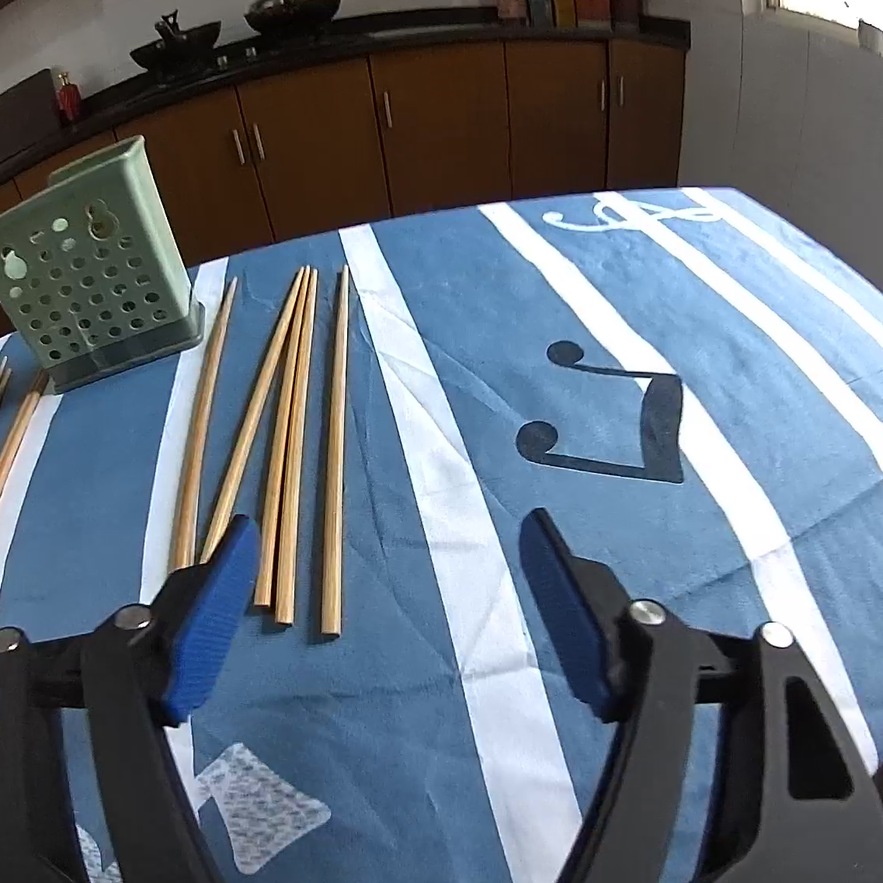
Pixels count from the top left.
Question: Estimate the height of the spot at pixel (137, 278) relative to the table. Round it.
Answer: 0.06 meters

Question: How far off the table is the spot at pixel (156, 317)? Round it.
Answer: 0.03 meters

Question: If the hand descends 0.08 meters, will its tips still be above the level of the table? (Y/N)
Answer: N

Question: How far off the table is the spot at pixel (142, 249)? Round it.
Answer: 0.08 meters

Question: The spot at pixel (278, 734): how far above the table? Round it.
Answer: 0.00 meters

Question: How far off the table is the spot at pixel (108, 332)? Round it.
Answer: 0.03 meters

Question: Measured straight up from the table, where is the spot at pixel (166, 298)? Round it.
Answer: 0.04 meters

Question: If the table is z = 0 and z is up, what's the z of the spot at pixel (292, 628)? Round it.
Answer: 0.00 meters

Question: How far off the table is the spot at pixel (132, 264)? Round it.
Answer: 0.07 meters

